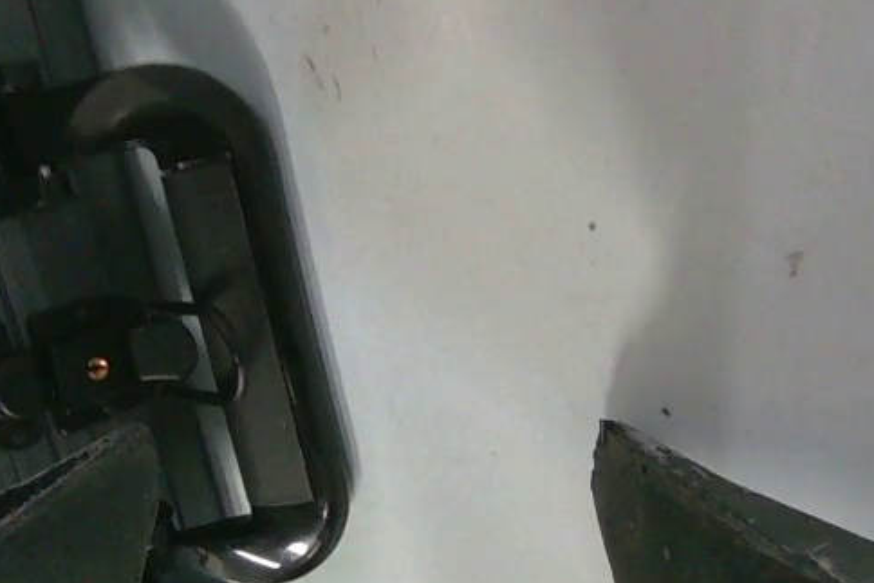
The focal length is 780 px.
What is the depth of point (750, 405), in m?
0.13
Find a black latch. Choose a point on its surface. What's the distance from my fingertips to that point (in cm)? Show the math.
Where the fingertips would meet: at (373, 436), depth ≈ 14.9 cm
Black latch: at (112, 356), depth ≈ 20.5 cm
Ahead = object depth - fingertip depth = 20.5 - 14.9 = 5.6 cm
Right of the fingertips ≈ -6.9 cm
Down from the fingertips ≈ -1.4 cm
Straight-line distance = √(ahead² + right² + down²) = √(5.6² + (-6.9)² + (-1.4)²) = 9.0 cm
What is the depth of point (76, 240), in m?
0.21
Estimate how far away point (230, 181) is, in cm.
17.9
